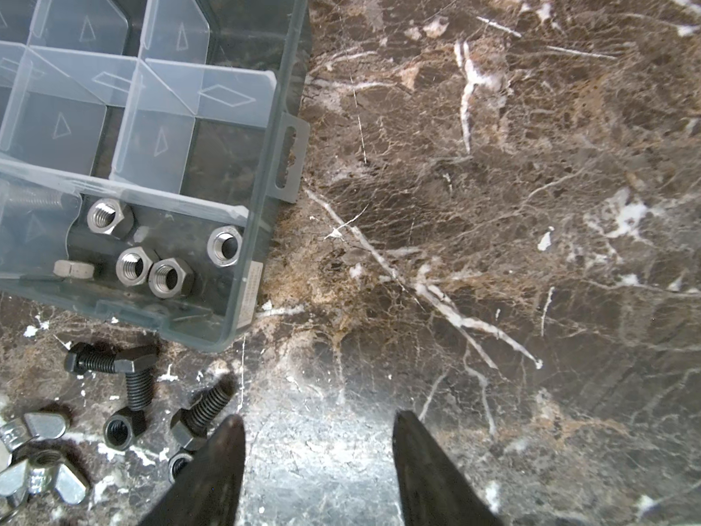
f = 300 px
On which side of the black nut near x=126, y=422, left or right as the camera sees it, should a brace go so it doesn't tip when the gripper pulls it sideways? right
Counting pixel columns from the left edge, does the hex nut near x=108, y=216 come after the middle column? no
